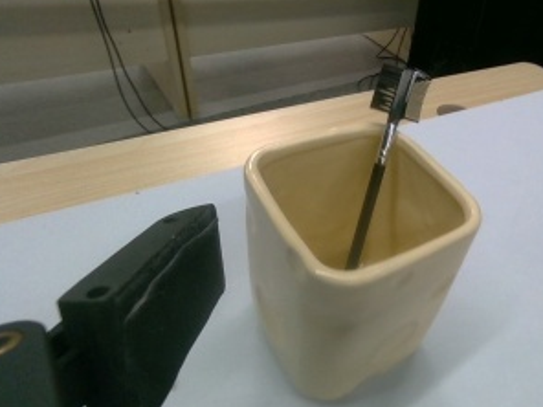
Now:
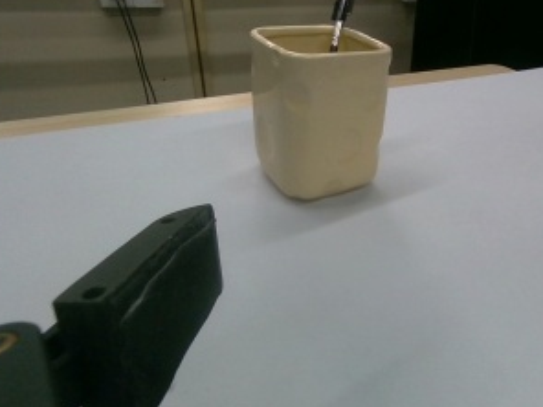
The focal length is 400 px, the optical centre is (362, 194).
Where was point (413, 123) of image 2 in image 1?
hidden
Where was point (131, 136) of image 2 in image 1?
[69, 247]
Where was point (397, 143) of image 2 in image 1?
hidden
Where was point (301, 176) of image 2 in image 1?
[326, 386]
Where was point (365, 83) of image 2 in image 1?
[437, 276]
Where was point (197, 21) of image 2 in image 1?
out of view
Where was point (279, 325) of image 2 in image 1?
out of view
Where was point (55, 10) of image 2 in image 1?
out of view
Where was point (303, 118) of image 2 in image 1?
[337, 344]
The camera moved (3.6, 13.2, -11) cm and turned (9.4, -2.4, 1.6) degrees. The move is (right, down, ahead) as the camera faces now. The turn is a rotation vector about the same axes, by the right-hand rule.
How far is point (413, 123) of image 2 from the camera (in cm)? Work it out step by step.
Same point in image 1: hidden, so can't triangulate
Depth ≈ 44.0 cm
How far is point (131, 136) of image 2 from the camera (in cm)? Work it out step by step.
Same point in image 1: (69, 247)
Lens distortion: small
With the camera's turn undone = (69, 247) rotated by (-9.4, 2.4, -1.6) degrees = (86, 321)
Shift in y = 321 - 136 = 185 px
Pixels from centre = 321 - 194 = 127 px
Depth = (focal length · move down - pixels from centre · move ahead) / shift = (400 · 13.2 - 127 · (-11)) / 185 = (5280 - (-1397)) / 185 = 6677 / 185 = 36.1 cm
